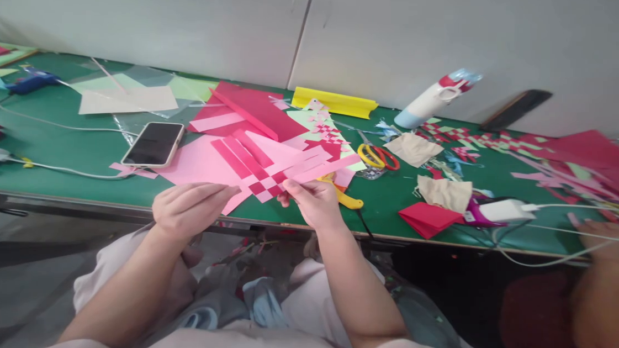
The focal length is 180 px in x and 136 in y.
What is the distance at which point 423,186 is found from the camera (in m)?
0.482

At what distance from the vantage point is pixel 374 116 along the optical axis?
25.09 inches

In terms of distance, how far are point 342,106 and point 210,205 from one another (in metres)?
0.547

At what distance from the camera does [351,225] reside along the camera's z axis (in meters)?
0.365

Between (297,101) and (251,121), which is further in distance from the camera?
(297,101)

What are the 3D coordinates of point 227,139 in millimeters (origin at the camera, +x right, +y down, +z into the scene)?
(-125, -70, 249)

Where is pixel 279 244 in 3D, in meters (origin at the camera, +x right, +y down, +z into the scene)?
(-0.163, 0.486, 0.918)

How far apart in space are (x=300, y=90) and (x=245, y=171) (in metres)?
0.471

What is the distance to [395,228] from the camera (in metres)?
0.391

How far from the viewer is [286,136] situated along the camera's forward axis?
449mm

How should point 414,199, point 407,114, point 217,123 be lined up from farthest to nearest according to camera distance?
1. point 407,114
2. point 414,199
3. point 217,123

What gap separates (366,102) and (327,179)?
1.315 feet

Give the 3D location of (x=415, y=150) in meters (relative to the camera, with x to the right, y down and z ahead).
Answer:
(0.284, -0.086, 0.557)

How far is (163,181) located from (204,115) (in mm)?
254

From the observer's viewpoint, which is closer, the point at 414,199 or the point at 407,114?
the point at 414,199

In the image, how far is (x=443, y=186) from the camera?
0.481 m

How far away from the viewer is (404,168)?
1.691ft

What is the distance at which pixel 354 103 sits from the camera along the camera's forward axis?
58.0cm

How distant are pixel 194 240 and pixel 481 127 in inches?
46.30

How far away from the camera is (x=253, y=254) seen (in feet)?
2.837

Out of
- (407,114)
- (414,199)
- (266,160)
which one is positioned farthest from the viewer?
(407,114)

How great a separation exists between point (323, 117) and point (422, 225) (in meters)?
0.419
